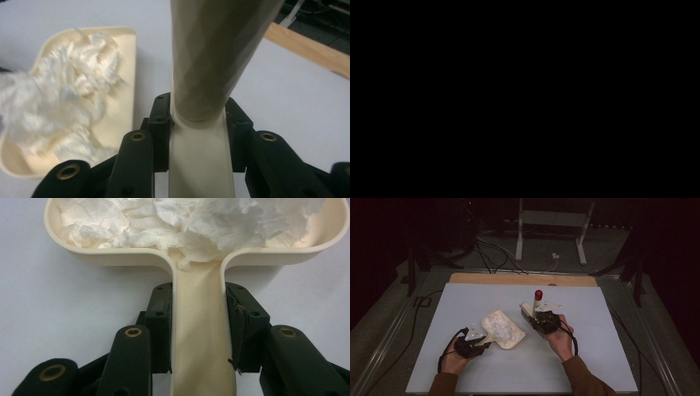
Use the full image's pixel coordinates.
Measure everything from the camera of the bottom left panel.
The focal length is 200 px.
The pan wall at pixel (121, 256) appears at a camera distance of 95 millimetres.
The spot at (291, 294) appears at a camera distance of 145 millimetres.
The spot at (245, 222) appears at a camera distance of 108 millimetres.
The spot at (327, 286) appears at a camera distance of 146 millimetres.
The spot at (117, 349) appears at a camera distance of 62 millimetres.
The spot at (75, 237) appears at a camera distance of 109 millimetres.
